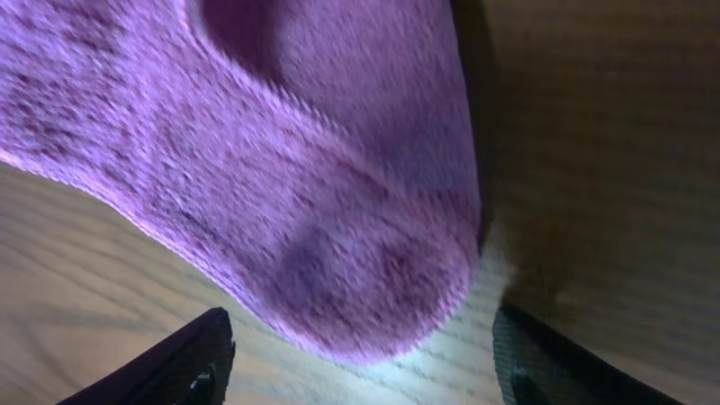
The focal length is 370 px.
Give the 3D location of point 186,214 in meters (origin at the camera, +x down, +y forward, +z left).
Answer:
(0.004, 0.115, 0.054)

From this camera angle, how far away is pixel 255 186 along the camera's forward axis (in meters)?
0.104

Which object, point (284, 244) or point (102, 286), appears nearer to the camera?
point (284, 244)

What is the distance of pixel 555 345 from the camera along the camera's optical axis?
0.228 feet

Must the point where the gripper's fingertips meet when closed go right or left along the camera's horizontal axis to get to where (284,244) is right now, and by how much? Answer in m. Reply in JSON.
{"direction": "left", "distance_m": 0.021}

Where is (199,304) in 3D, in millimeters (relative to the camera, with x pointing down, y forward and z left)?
(38, 134, 58)

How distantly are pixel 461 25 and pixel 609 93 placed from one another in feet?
0.109

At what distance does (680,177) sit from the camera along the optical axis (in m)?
0.073

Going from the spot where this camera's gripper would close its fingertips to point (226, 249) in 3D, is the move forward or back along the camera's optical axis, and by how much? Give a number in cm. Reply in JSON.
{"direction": "forward", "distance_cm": 1.9}

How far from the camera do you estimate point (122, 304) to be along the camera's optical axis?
0.495 ft

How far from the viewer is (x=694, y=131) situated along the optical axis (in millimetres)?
71

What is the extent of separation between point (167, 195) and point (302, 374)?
7.6cm

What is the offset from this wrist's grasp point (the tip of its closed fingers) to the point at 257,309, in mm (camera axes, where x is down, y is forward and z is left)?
(-1, 19, 31)

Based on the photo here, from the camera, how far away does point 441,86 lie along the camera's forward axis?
8.2 centimetres

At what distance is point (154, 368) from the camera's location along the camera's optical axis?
0.063m

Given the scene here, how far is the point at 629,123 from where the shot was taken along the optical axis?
74 millimetres

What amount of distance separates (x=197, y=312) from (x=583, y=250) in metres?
0.127

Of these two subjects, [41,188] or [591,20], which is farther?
[41,188]

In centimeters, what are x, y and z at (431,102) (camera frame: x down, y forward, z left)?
(-2.2, 8.3, -1.7)

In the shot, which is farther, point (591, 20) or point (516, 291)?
point (516, 291)

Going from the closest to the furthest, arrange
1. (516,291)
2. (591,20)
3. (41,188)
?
1. (591,20)
2. (516,291)
3. (41,188)

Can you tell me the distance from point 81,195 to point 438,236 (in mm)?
135

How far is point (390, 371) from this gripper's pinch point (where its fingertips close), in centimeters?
2.8

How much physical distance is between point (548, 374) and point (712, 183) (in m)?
0.050

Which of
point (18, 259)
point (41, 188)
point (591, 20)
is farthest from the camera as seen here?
point (18, 259)

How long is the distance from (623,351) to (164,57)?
0.467 feet

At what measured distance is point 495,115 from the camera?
0.268ft
